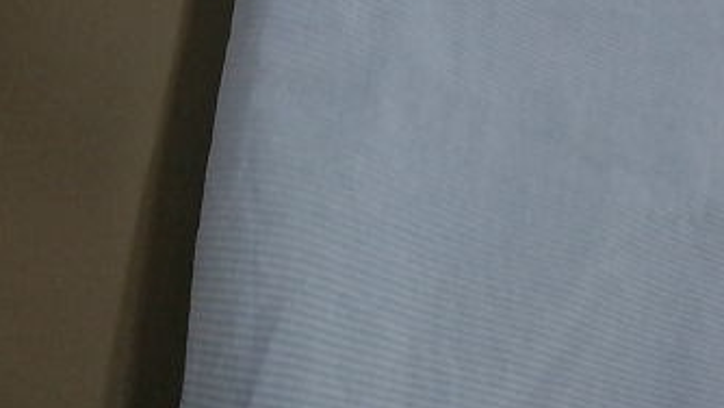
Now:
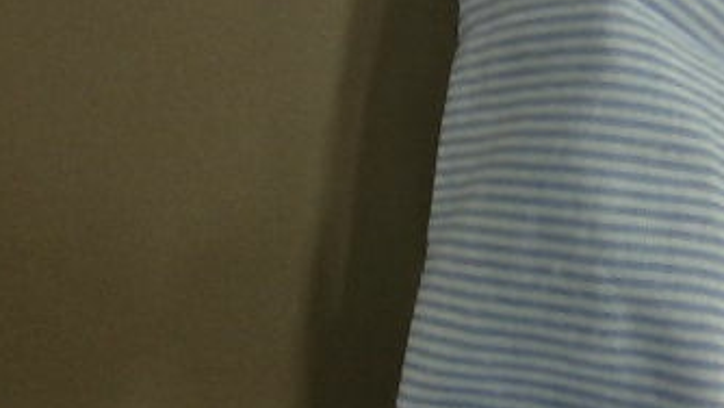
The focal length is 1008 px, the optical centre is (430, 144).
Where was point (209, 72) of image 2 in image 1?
out of view
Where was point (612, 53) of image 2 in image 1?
out of view
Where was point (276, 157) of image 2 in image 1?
out of view
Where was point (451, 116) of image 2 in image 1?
out of view
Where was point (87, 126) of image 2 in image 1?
out of view
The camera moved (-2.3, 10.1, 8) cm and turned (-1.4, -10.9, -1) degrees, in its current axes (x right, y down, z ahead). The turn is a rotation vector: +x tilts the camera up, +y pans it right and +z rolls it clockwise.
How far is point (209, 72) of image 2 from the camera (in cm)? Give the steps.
In image 1: out of view, so can't triangulate
Depth ≈ 17.1 cm
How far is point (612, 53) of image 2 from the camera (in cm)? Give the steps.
In image 1: out of view, so can't triangulate
Depth ≈ 15.7 cm
